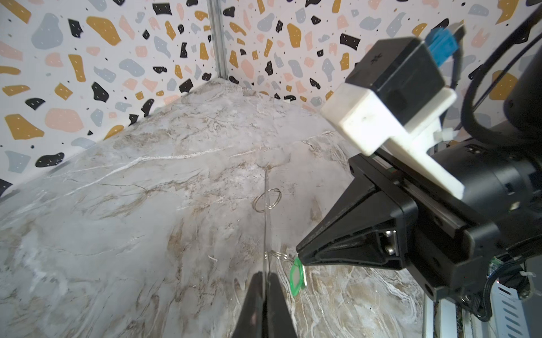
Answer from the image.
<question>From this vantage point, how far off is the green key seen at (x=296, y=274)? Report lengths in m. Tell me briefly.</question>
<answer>The green key seen at (x=296, y=274) sits about 0.174 metres away.</answer>
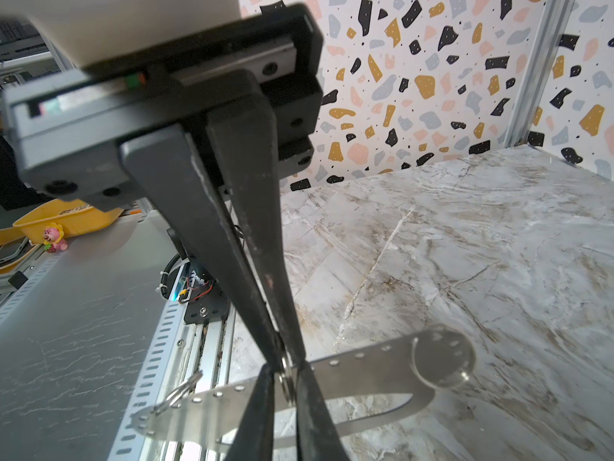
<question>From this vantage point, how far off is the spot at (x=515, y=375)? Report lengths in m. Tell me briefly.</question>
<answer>The spot at (x=515, y=375) sits about 0.298 metres away.</answer>
